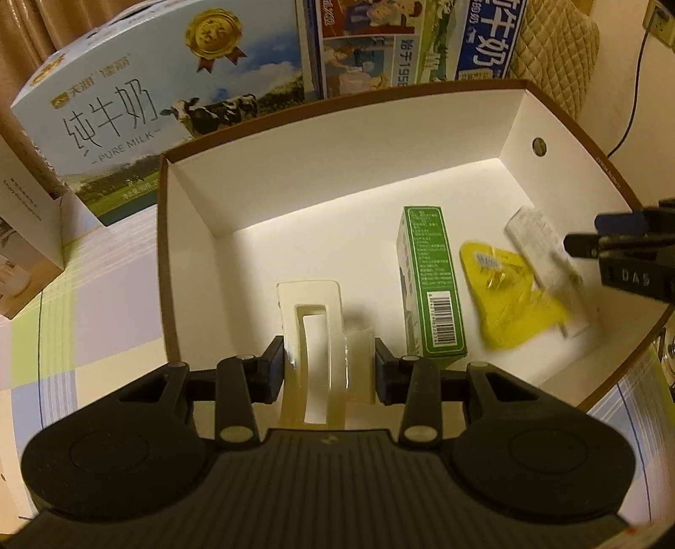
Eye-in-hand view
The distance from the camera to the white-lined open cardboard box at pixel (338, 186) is 282 mm.
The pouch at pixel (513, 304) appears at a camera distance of 227 mm.
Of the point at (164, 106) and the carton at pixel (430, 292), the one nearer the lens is the carton at pixel (430, 292).
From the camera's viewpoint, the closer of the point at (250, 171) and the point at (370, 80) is the point at (250, 171).
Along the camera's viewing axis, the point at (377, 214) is 289 mm out.
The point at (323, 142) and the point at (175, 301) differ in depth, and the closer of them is the point at (175, 301).
